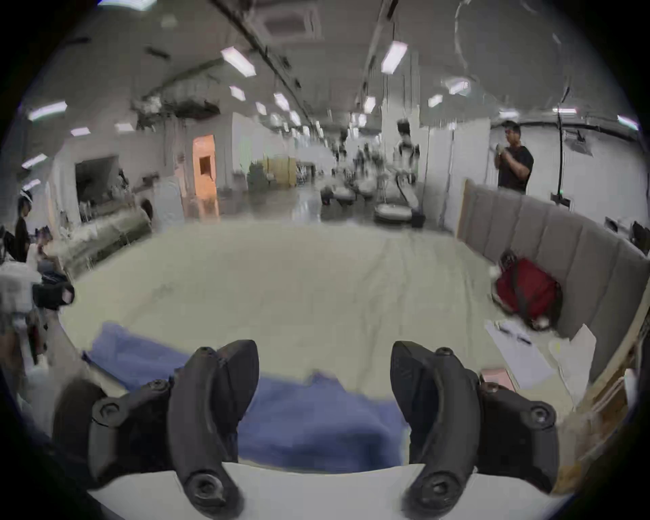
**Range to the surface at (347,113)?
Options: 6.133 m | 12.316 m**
6.133 m

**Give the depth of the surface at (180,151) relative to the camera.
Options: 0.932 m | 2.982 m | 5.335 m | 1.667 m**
5.335 m

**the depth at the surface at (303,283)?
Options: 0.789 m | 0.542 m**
0.542 m

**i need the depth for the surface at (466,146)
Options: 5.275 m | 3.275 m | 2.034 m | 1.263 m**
2.034 m

